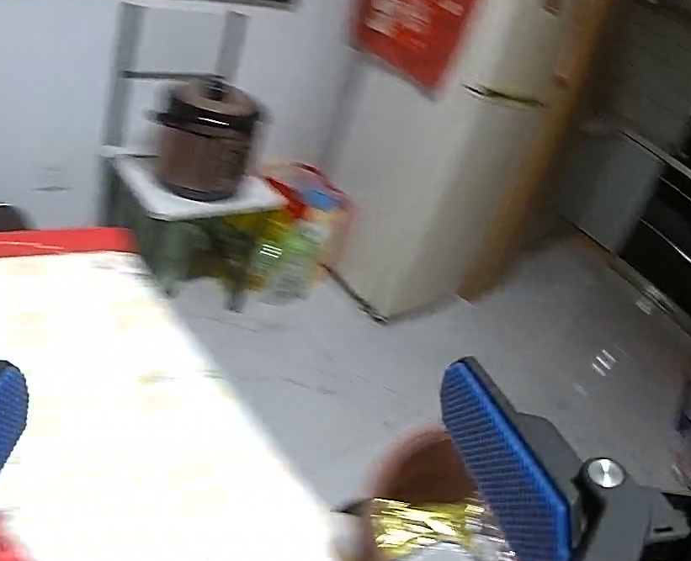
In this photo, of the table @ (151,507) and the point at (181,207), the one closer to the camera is the table @ (151,507).
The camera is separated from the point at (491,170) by 5.4 ft.
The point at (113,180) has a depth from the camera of 4.7 ft.
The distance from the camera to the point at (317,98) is 6.0 ft.
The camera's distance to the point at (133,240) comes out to 4.6 ft.
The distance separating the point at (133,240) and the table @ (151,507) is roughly 3.9 ft.
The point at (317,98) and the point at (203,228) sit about 2.2 ft from each other.
